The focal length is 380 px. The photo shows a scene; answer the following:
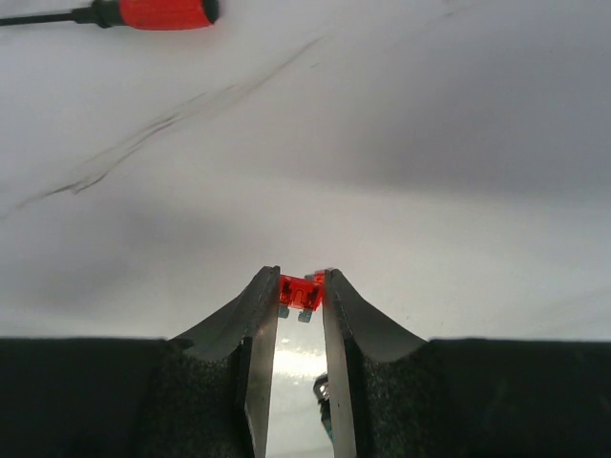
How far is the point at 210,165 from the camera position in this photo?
0.782 ft

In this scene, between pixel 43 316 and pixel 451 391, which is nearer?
pixel 451 391

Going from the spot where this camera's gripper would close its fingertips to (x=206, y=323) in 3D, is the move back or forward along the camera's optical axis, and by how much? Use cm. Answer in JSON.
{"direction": "back", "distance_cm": 6.0}

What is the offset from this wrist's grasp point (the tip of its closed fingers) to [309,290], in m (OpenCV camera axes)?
(0.006, 0.006, 0.005)

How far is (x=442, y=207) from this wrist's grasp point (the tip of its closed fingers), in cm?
10.9

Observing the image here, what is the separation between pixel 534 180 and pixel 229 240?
18.1 cm

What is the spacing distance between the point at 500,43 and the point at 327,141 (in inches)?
4.10

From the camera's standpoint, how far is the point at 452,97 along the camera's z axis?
0.204m

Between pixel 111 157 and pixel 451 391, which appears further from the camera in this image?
pixel 111 157

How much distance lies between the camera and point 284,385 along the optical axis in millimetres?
249

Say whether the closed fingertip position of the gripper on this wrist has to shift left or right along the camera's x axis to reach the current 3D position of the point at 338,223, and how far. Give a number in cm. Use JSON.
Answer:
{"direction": "right", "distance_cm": 2.4}

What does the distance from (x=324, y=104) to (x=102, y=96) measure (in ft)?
0.492

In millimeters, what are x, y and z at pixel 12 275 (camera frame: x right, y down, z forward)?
(-227, 34, 285)

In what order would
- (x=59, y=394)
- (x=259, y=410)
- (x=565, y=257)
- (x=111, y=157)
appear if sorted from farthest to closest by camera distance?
(x=111, y=157), (x=565, y=257), (x=259, y=410), (x=59, y=394)

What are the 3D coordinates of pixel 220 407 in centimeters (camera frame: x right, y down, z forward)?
(-1.3, 2.6, 5.4)

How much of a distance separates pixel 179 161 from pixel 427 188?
0.155 metres

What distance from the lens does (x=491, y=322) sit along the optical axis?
0.216 metres

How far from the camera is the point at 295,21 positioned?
8.47 inches

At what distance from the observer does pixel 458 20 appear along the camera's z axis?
198 millimetres

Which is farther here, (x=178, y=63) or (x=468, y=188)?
(x=178, y=63)

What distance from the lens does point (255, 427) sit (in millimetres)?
75

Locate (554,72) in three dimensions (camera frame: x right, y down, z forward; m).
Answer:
(0.127, -0.083, 0.192)

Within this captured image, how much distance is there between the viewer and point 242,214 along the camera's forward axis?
0.238 metres

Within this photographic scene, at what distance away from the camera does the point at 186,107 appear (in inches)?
9.30

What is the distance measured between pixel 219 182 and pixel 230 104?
0.160ft

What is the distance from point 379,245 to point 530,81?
0.118m

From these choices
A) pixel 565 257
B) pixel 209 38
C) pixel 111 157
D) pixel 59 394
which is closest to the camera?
pixel 59 394
